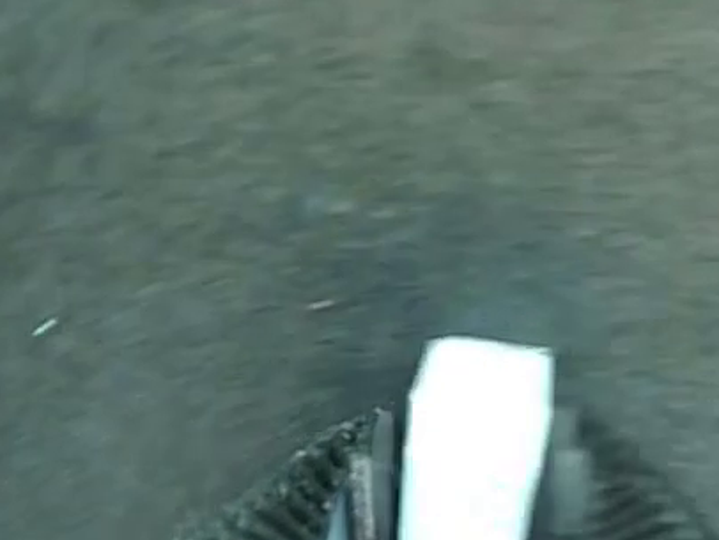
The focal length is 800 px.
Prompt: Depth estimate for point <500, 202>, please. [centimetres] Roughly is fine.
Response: That's 11 centimetres.

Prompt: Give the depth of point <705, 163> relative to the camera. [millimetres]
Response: The depth is 106 millimetres.

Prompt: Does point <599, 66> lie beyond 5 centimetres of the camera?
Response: yes

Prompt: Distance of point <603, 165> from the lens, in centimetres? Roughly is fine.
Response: 11 centimetres.

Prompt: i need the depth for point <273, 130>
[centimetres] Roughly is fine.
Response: It's roughly 12 centimetres from the lens.

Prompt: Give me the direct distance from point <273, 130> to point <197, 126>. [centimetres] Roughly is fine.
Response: They're about 1 centimetre apart.

